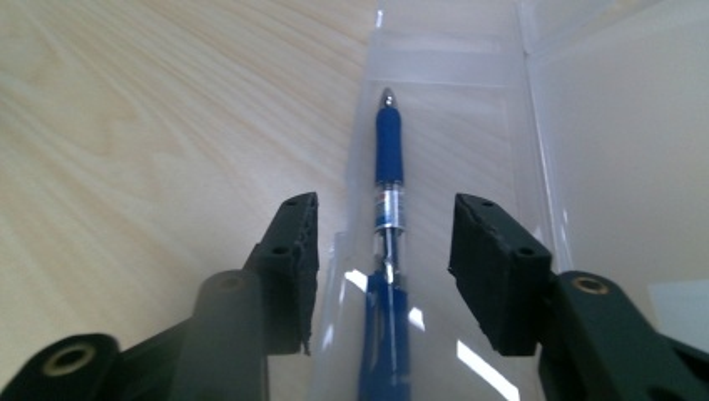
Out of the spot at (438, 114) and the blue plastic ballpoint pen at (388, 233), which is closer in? blue plastic ballpoint pen at (388, 233)
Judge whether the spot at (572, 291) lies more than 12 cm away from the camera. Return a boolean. False
